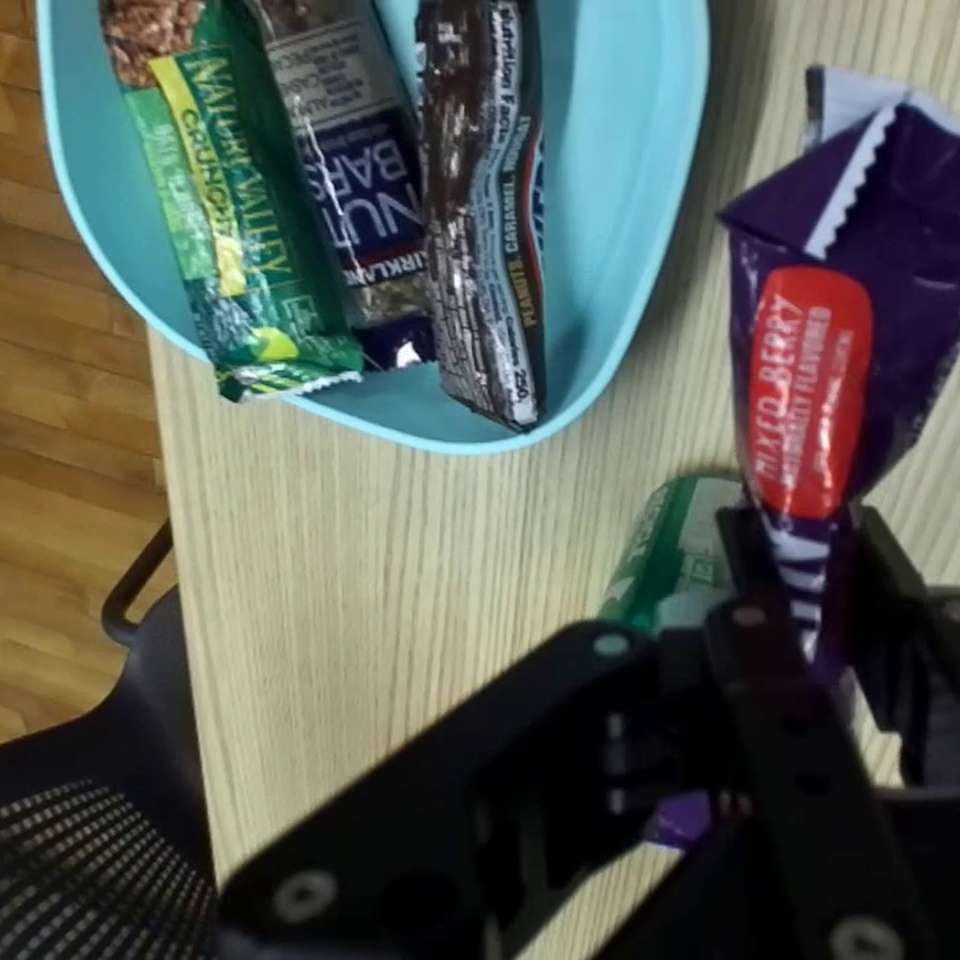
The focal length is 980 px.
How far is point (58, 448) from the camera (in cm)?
151.7
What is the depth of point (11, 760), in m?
0.82
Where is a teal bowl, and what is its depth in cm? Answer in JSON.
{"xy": [623, 44], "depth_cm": 26.8}
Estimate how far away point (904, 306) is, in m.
0.13
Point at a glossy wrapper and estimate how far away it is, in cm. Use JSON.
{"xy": [482, 68], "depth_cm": 24.8}
